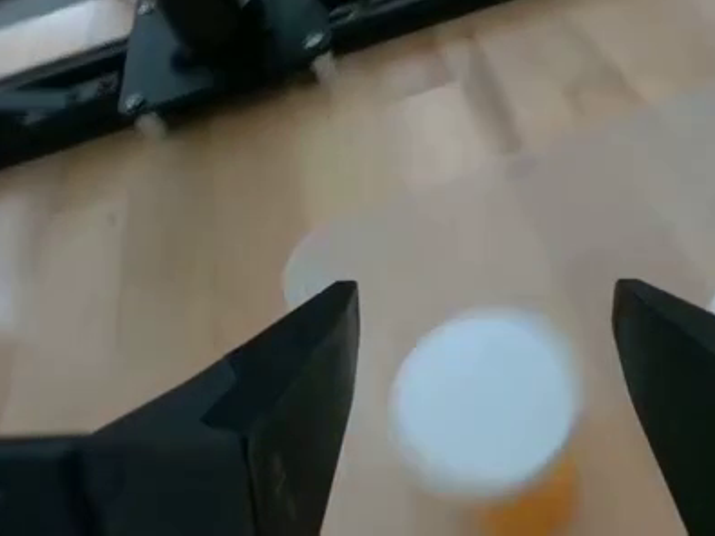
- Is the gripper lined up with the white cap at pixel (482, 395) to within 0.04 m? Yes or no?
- yes
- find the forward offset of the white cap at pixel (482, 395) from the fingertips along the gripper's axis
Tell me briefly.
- About 0.011 m.
